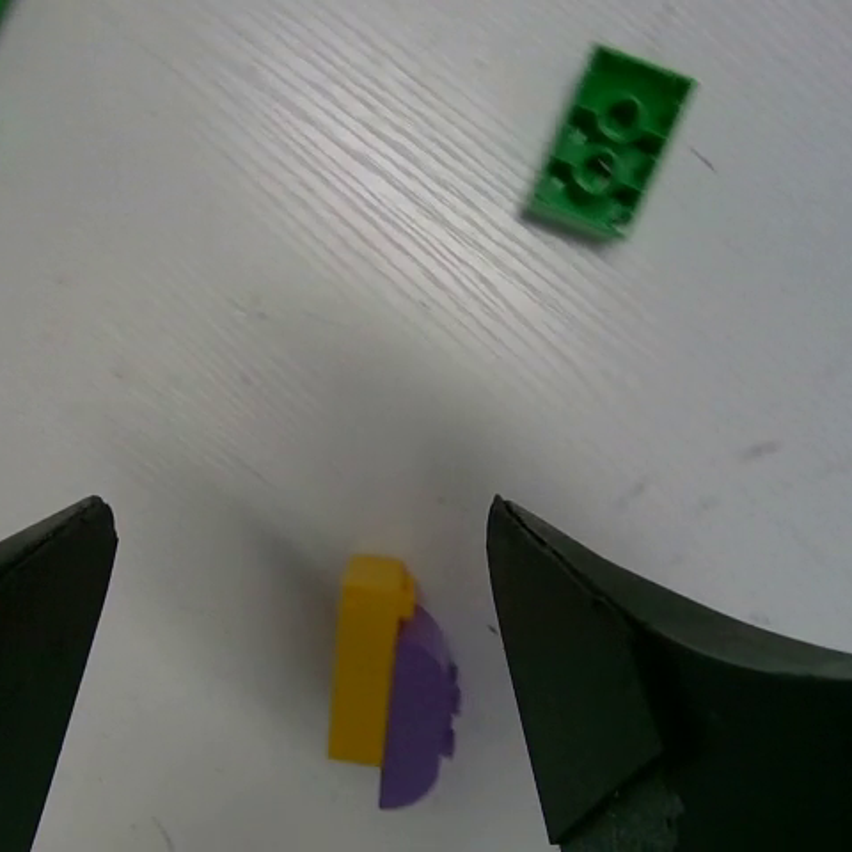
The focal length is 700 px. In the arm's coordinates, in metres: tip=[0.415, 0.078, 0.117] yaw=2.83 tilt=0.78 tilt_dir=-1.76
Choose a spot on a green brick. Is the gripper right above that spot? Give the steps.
Green brick: pixel (599, 173)
Going straight down, the gripper lands at: (345, 449)
Offset right in the image ≈ 0.077 m
Offset up in the image ≈ 0.089 m
Image right, in the arm's axes = (cos(yaw), sin(yaw)) = (cos(2.83), sin(2.83)) = (-0.952, 0.307)
Image up, in the arm's axes = (-sin(yaw), cos(yaw)) = (-0.307, -0.952)
Move = offset right * image right + offset up * image up = 0.077 * (-0.952, 0.307) + 0.089 * (-0.307, -0.952) = (-0.101, -0.061) m
Goal = tip + move = (0.415, 0.078) + (-0.101, -0.061) = (0.314, 0.017) m
Distance to move = sqrt((-0.101)^2 + (-0.061)^2) = 0.118 m
Lined up (within 0.02 m)? 0.118 >= 0.02, so no
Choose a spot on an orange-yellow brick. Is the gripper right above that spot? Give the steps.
Orange-yellow brick: pixel (377, 602)
Going straight down, the gripper lands at: (345, 449)
Offset right in the image ≈ 0.013 m
Offset up in the image ≈ -0.046 m
Image right, in the arm's axes = (cos(yaw), sin(yaw)) = (cos(2.83), sin(2.83)) = (-0.952, 0.307)
Image up, in the arm's axes = (-sin(yaw), cos(yaw)) = (-0.307, -0.952)
Move = offset right * image right + offset up * image up = 0.013 * (-0.952, 0.307) + (-0.046) * (-0.307, -0.952) = (0.002, 0.048) m
Goal = tip + move = (0.415, 0.078) + (0.002, 0.048) = (0.417, 0.126) m
Distance to move = sqrt(0.002^2 + 0.048^2) = 0.048 m
Lined up (within 0.02 m)? 0.048 >= 0.02, so no
